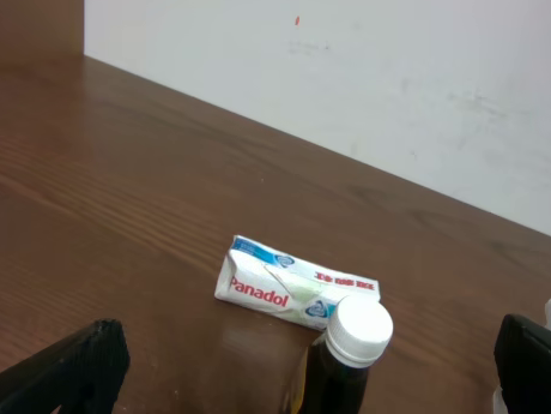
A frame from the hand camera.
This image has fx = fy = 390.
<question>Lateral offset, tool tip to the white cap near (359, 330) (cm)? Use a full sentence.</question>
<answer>The off-center distance of the white cap near (359, 330) from the gripper centerline is 2.8cm to the right.</answer>
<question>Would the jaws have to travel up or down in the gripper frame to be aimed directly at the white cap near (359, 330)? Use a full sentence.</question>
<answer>For pointing at the white cap near (359, 330), the required vertical shift in the tool frame is down.</answer>
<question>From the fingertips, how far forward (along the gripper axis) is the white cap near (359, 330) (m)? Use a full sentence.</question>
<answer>The fingertips would draw level with the white cap near (359, 330) after a forward move of 0.066m.</answer>
